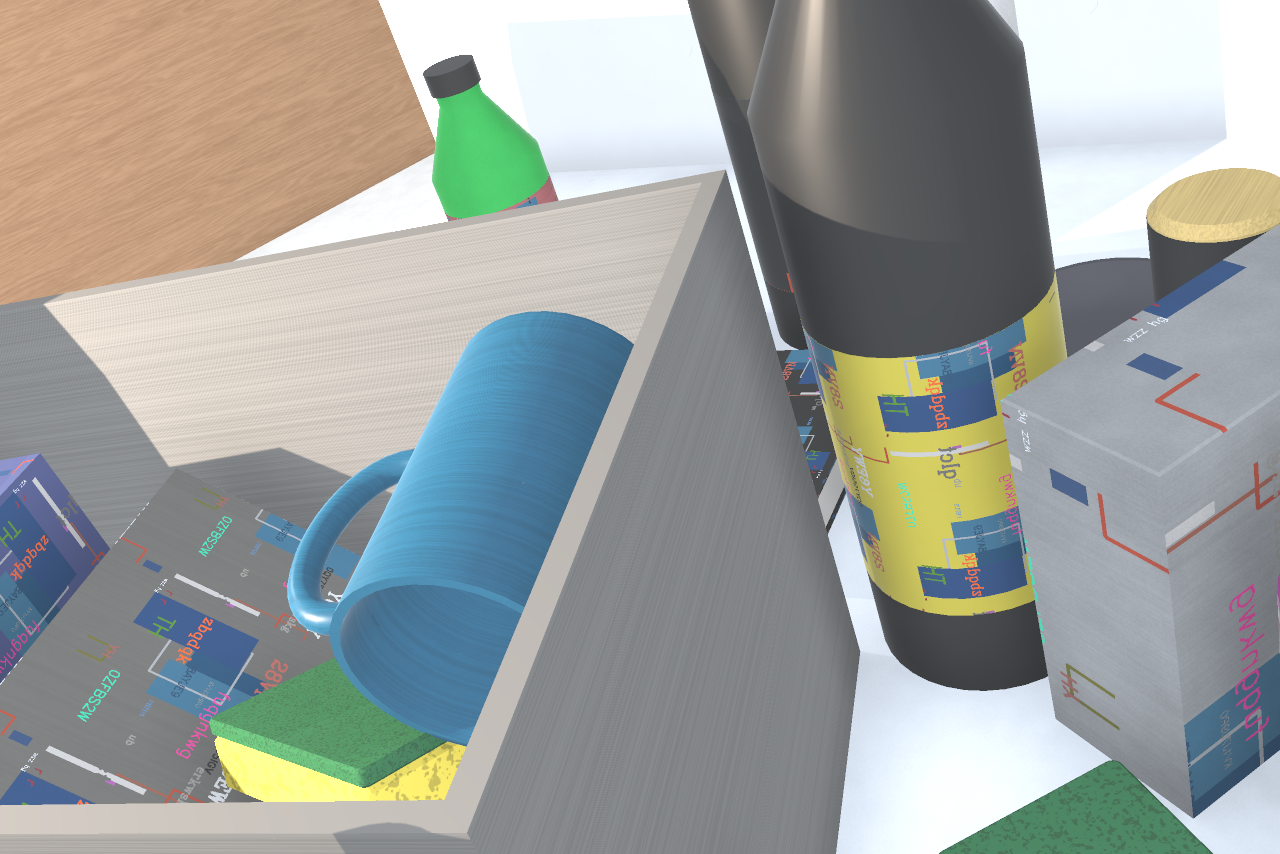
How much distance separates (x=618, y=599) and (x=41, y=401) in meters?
0.36

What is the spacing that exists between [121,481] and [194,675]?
148 millimetres

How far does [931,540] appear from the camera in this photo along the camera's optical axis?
1.515 feet

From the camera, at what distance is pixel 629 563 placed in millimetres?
301

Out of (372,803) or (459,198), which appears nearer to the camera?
(372,803)

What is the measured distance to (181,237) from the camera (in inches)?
127.83

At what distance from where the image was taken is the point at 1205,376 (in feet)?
1.25

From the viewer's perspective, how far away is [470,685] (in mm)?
389

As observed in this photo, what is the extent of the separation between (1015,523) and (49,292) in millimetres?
3086

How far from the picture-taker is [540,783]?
0.806ft

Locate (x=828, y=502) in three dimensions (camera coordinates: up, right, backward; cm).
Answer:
(-3.6, 8.9, -60.9)

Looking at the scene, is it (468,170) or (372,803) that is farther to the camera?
(468,170)

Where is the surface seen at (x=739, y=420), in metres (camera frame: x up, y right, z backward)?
(0.002, 0.031, -0.403)

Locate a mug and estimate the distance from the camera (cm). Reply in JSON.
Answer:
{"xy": [462, 521], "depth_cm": 34.2}

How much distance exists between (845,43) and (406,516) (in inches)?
7.28

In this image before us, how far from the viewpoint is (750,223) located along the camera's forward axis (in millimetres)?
722

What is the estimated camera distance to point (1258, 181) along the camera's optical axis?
48.6 centimetres

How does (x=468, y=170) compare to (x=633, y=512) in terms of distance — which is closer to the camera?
(x=633, y=512)
